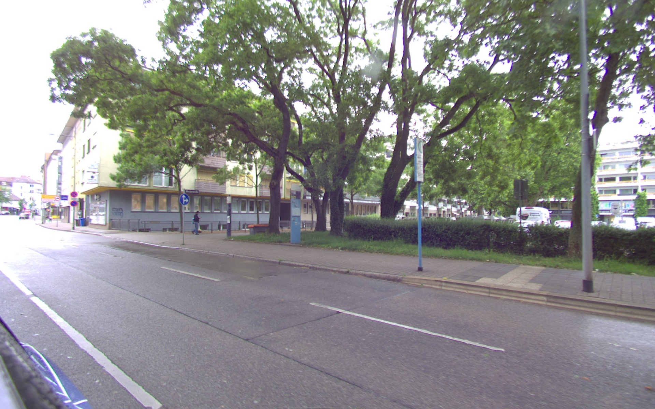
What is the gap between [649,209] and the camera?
67.5 metres

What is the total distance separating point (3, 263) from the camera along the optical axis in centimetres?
1034

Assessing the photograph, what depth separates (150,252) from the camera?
14.4 metres

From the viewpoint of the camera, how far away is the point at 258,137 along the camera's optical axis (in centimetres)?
2404

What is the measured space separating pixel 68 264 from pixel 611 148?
103331mm

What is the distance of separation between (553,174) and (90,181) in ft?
190

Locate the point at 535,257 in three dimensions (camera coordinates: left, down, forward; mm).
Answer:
(-6974, 1707, 11133)

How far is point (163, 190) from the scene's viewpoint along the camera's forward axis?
34.3 meters

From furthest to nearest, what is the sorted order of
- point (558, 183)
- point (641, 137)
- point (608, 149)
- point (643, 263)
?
point (608, 149) → point (558, 183) → point (641, 137) → point (643, 263)

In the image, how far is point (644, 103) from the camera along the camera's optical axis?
40.4 feet

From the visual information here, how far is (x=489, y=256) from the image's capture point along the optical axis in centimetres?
1081

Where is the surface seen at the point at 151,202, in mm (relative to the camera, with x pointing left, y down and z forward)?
(17368, -90, 34516)

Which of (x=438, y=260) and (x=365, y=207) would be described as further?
(x=365, y=207)

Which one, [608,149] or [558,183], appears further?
[608,149]

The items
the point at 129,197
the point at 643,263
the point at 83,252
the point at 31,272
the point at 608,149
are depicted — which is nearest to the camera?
the point at 31,272

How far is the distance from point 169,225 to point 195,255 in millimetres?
24700

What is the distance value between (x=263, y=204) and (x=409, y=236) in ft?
109

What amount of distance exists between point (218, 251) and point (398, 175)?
1142 centimetres

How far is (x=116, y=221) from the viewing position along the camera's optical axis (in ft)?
105

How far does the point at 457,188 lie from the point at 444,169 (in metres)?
2.16

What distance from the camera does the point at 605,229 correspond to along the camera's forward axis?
35.6 feet

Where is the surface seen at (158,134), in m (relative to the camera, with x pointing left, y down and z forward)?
(10.28, -4.18, 21.30)

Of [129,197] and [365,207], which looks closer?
[129,197]
